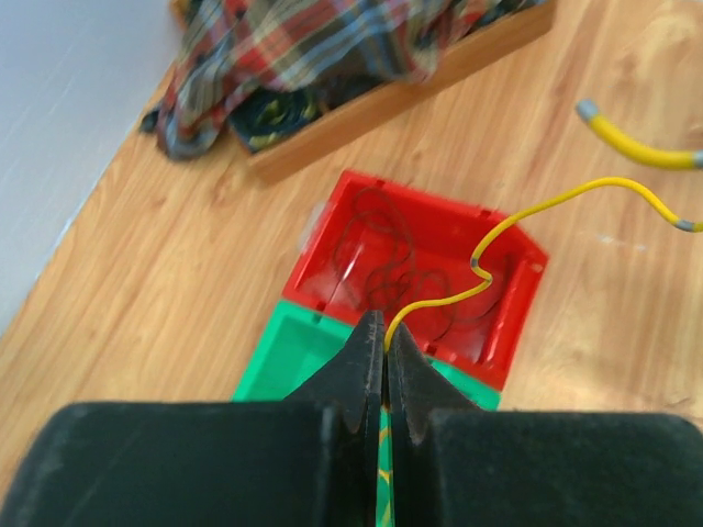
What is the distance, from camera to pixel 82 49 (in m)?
0.493

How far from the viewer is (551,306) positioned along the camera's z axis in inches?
15.57

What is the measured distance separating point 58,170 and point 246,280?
234mm

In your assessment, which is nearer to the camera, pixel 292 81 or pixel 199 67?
pixel 292 81

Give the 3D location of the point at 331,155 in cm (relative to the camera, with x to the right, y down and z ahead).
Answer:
(-2.0, -11.2, 49.7)

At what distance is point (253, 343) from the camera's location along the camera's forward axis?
0.448 metres

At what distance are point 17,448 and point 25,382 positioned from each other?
2.41 inches

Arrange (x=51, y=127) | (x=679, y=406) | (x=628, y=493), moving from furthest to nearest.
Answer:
(x=51, y=127)
(x=679, y=406)
(x=628, y=493)

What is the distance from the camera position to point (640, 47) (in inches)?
18.02

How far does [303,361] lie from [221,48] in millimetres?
295

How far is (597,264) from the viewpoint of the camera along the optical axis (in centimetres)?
39.8

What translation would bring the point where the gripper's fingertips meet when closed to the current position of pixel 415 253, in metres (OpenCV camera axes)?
(0.049, -0.030, 0.287)

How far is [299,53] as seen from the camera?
383mm

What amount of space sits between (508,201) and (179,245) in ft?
1.089

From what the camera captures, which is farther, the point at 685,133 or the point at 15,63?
the point at 15,63

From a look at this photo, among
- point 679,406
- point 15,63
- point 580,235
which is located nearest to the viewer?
point 679,406

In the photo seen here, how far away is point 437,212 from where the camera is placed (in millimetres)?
373

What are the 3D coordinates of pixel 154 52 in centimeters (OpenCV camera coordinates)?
(-22.6, -24.4, 56.5)

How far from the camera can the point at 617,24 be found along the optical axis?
0.473 metres

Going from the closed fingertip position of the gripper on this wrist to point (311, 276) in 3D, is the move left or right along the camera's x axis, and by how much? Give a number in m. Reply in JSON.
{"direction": "left", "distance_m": 0.042}

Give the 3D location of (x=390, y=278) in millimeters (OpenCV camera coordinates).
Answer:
(36, 14, 433)

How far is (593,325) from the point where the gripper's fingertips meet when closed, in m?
0.304

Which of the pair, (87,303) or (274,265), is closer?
(274,265)

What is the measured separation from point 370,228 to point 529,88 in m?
0.222

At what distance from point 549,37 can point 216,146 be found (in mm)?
376

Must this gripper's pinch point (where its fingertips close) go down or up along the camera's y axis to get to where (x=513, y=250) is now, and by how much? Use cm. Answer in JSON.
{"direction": "up", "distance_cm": 3.0}

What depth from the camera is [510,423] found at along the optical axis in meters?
0.033
